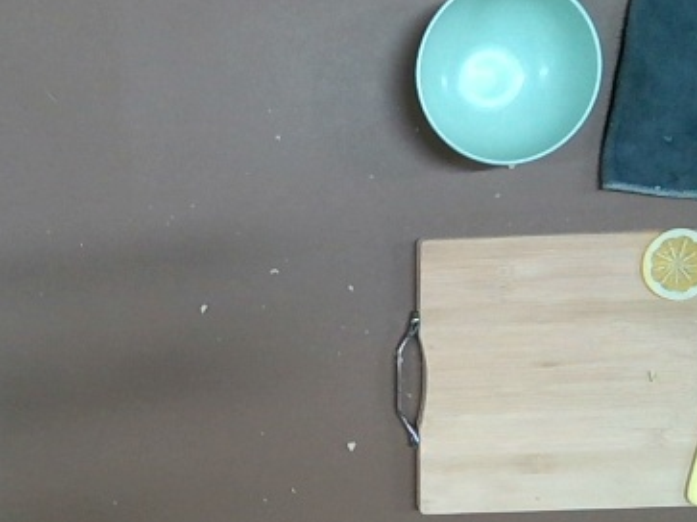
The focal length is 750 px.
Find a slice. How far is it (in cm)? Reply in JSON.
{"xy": [680, 260], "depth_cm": 59.1}
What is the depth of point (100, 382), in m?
0.630
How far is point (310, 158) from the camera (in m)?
0.595
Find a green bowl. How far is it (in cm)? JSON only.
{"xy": [511, 52], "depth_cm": 56.4}
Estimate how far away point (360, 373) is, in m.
0.625
